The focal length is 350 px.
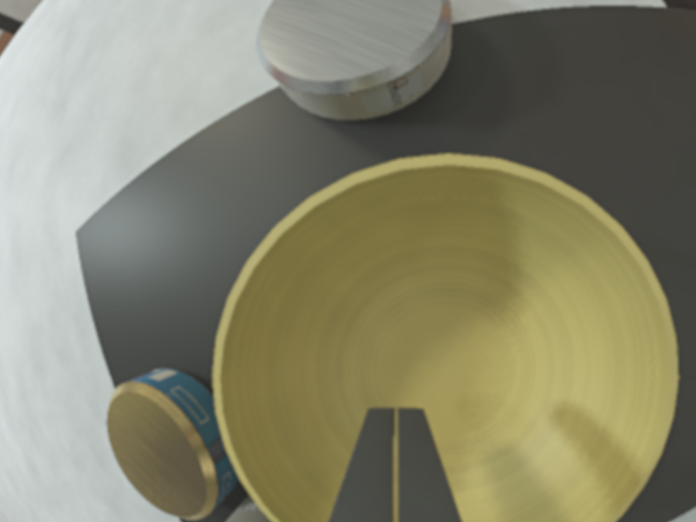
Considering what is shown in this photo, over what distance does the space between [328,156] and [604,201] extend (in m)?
0.13

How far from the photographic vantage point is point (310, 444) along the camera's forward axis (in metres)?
0.13

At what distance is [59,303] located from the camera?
0.712 feet

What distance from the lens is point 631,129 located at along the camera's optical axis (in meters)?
0.12

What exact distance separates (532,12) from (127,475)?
1.120 ft

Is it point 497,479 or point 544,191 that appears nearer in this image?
point 544,191

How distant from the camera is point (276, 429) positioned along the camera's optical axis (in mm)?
126

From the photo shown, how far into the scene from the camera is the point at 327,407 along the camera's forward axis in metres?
0.14

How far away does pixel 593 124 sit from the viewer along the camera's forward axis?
12.8 cm

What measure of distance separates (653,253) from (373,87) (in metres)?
0.14

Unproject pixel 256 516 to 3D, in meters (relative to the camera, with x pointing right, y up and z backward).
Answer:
(-0.050, -0.121, -0.136)

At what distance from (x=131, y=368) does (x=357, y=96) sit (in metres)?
0.20

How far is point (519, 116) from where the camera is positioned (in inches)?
5.42

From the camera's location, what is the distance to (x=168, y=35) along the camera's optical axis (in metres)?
0.19

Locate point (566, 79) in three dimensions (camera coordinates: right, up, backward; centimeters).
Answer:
(10.0, 9.3, -13.2)

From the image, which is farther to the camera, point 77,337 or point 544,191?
point 77,337

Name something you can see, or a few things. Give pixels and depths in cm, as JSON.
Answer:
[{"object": "bowl", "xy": [459, 338], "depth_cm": 13.9}]
